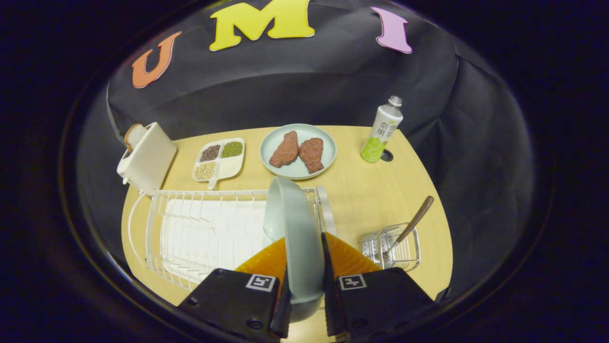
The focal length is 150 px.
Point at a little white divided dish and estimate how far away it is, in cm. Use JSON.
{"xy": [229, 165], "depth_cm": 37.9}
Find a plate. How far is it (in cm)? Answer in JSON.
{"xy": [295, 170], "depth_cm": 38.8}
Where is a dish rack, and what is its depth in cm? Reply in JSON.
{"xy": [203, 226], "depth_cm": 26.7}
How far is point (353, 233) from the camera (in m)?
0.29
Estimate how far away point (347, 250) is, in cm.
10.1
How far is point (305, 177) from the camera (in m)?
0.35
